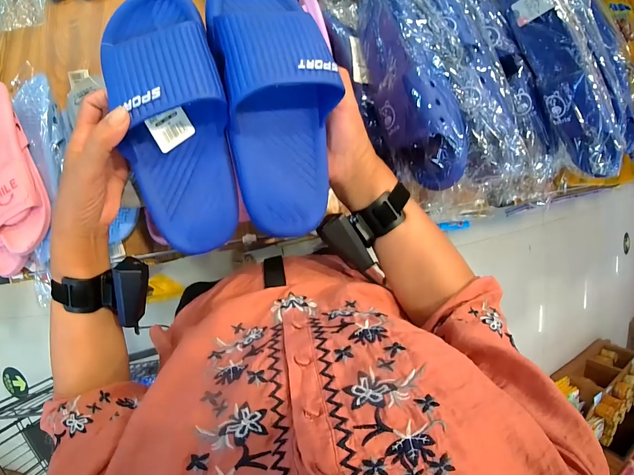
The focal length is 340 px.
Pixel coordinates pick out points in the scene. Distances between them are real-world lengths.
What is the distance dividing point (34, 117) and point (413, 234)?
1.759 ft

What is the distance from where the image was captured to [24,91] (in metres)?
0.330

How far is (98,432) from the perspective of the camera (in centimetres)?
20.8

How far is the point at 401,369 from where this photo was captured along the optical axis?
0.205 meters

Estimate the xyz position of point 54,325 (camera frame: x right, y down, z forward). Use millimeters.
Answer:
(-254, 91, 249)

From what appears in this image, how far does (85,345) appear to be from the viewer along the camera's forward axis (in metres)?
0.260

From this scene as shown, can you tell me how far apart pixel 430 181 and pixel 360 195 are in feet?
0.342

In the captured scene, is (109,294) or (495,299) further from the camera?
(495,299)

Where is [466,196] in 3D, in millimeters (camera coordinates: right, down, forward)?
(245, -64, 499)

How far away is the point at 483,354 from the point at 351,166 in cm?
22.2

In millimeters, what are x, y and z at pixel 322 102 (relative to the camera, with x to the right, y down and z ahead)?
(10, -134, 316)

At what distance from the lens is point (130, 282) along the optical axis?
27.7 cm

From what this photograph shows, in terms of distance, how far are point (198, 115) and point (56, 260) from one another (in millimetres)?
196

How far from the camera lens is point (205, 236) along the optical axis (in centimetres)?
31.9

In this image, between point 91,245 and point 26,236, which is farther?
point 26,236

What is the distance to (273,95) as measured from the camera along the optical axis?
0.991ft

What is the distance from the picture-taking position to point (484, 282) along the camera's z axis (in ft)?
1.117

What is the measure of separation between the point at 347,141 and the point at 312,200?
71mm

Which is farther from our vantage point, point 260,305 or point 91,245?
point 260,305

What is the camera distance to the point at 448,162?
0.359m

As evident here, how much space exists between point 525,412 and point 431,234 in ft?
0.723
